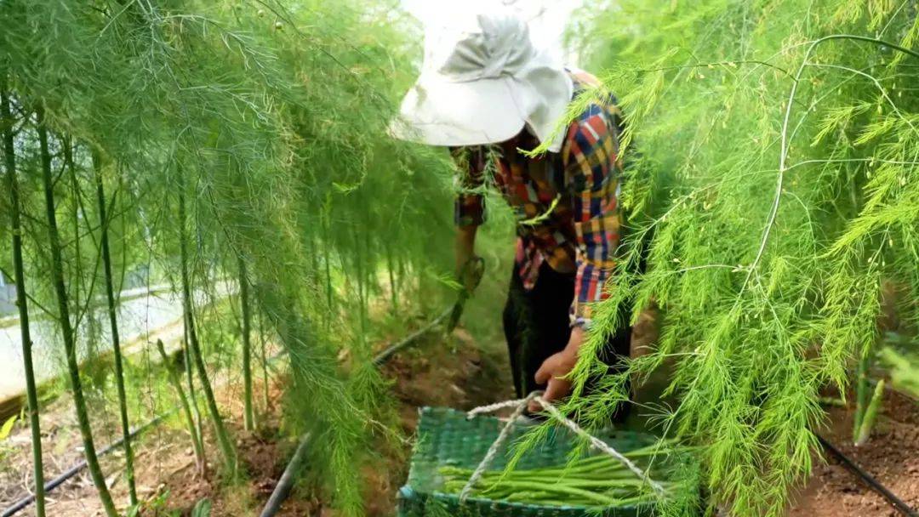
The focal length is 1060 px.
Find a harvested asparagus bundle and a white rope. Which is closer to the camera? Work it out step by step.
Harvested asparagus bundle: at (572, 480), depth ≈ 204.9 cm
White rope: at (557, 417), depth ≈ 176.7 cm
Compare the depths: 176.7 < 204.9
Closer to the camera: white rope
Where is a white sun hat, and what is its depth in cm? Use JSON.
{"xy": [484, 83], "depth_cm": 214.4}
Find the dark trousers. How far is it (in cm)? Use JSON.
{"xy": [548, 328], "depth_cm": 269.8}
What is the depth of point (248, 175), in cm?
178.2
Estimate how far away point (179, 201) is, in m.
1.800
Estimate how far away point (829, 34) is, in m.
1.930
